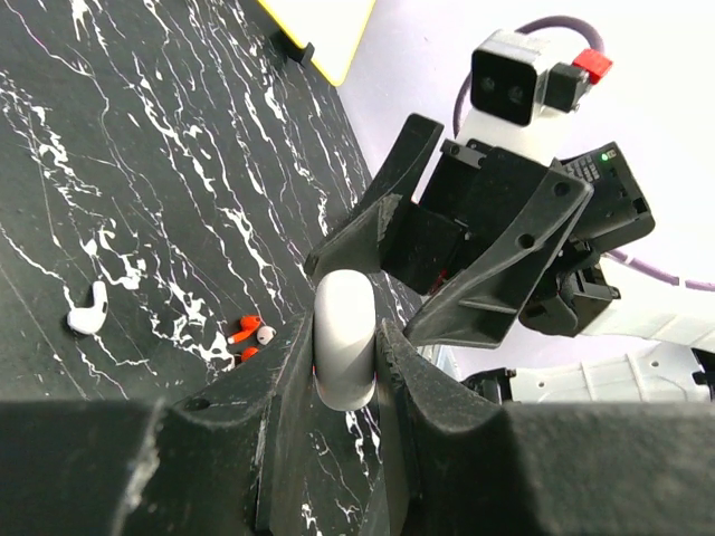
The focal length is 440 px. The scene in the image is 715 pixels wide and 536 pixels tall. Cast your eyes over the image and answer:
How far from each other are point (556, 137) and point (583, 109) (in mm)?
488

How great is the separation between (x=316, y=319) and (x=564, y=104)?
196 millimetres

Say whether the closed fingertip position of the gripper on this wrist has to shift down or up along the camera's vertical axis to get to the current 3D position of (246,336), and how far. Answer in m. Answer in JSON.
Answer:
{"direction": "down", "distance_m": 0.033}

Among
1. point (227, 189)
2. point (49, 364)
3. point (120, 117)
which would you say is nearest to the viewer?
point (49, 364)

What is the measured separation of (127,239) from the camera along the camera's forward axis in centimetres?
27.7

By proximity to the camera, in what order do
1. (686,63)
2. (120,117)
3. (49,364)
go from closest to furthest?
(49,364), (120,117), (686,63)

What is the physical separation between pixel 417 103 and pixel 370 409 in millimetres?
495

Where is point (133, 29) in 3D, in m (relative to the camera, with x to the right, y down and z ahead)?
(-0.166, -0.185, 0.332)

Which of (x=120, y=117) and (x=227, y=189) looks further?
(x=227, y=189)

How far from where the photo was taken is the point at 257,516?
2.87 inches

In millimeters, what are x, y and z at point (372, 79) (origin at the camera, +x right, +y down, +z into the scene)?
(39, -320, 730)

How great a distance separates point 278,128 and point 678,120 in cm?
56.4

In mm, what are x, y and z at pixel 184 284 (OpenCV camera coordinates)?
(-117, 9, 310)

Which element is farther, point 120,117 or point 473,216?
point 120,117

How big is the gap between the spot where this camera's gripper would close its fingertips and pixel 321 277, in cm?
8.9

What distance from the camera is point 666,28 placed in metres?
0.583

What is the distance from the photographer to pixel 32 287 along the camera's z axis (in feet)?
0.717

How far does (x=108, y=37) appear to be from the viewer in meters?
0.308

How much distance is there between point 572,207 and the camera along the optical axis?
21.7 centimetres

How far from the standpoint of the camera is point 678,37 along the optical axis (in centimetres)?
58.3

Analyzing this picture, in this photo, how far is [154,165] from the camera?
1.030ft

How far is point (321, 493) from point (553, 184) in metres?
0.317

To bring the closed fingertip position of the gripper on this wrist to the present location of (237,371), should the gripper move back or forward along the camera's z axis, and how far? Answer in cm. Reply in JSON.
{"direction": "back", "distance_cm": 5.3}

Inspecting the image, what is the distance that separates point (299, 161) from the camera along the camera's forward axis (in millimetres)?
522

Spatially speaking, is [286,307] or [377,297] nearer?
[286,307]

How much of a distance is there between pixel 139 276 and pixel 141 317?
2.7 centimetres

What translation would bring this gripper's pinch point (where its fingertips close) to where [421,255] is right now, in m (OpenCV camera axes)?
(0.048, -0.029, 0.129)
